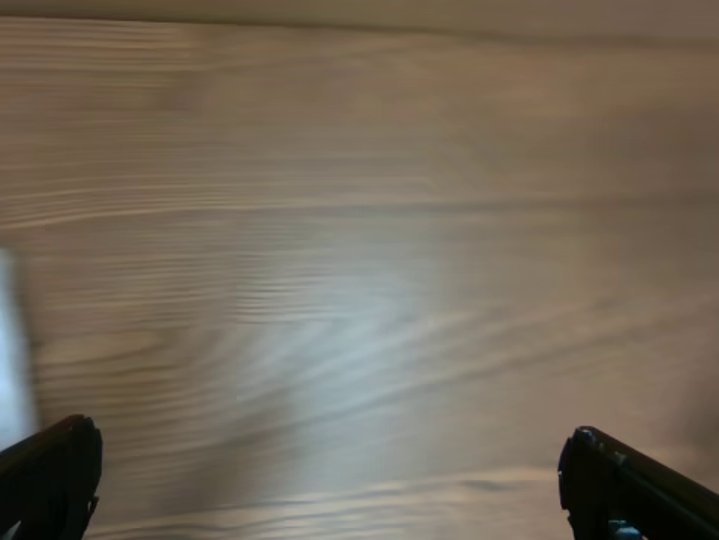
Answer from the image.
Q: What's nearer the camera in this picture, the spot at (599, 56) or the spot at (77, 311)?
A: spot at (77, 311)
Q: Can you tell how far the spot at (644, 399) is from the camera (inches)? Just the number.
A: 16.2
Q: How far apart, point to point, are the spot at (644, 399) and the spot at (77, 311) (inches)? Just the number.
A: 17.6
